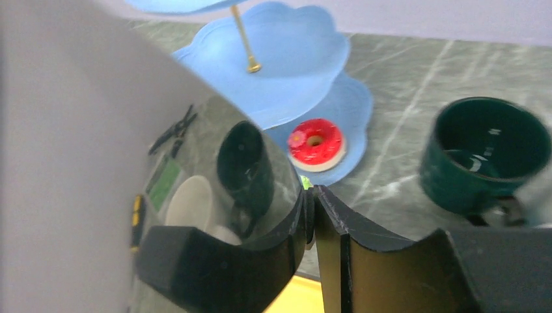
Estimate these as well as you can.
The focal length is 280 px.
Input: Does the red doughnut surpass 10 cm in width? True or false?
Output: false
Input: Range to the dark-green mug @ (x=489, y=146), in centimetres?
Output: about 27.8 cm
